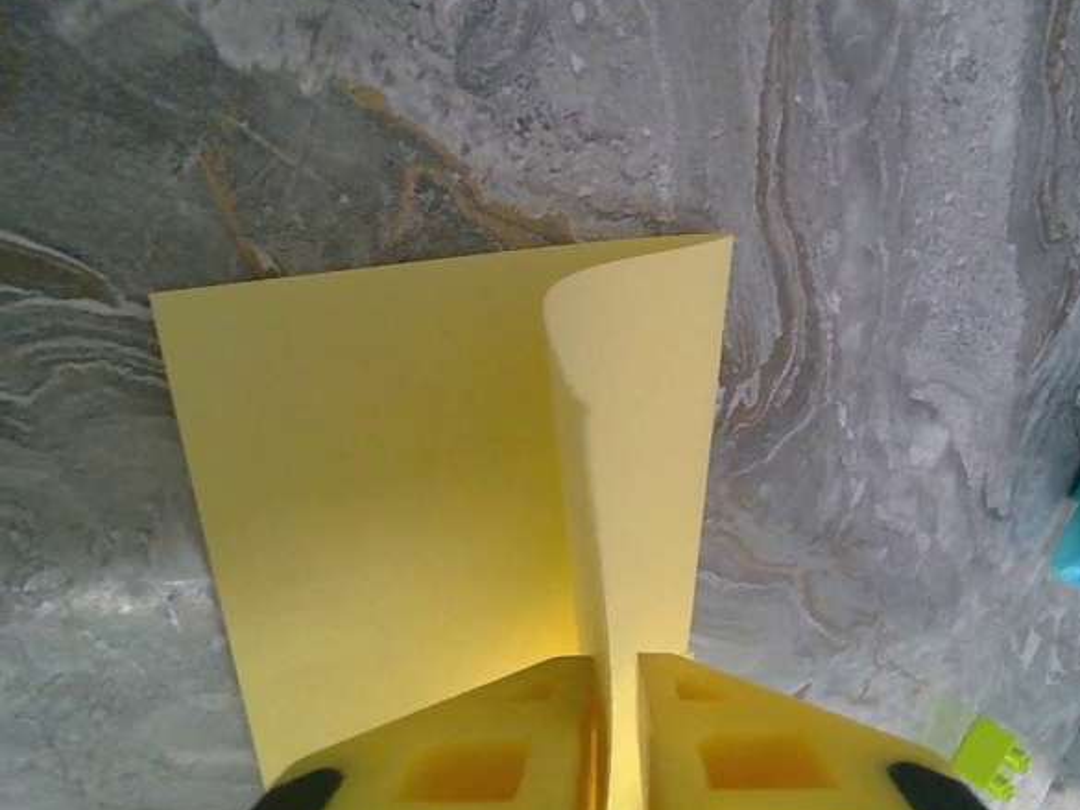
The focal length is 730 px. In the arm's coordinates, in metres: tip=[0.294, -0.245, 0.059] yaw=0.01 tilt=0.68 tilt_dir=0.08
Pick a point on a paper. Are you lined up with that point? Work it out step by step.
Paper: at (445, 454)
Where the gripper would land if lowered straight down: (459, 556)
Error right in the image ≈ -0.001 m
Error up in the image ≈ 0.019 m
Image right, in the arm's axes = (cos(yaw), sin(yaw)) = (cos(0.01), sin(0.01)) = (1.000, 0.010)
Image up, in the arm's axes = (-sin(yaw), cos(yaw)) = (-0.010, 1.000)
Move = error right × image right + error up × image up = -0.001 × (1.000, 0.010) + 0.019 × (-0.010, 1.000) = (-0.001, 0.019) m
Goal = tip + move = (0.294, -0.245) + (-0.001, 0.019) = (0.293, -0.226) m
Distance to move = √((-0.001)² + 0.019²) = 0.019 m
Lined up (within 0.02 m)? 0.019 < 0.02, so yes
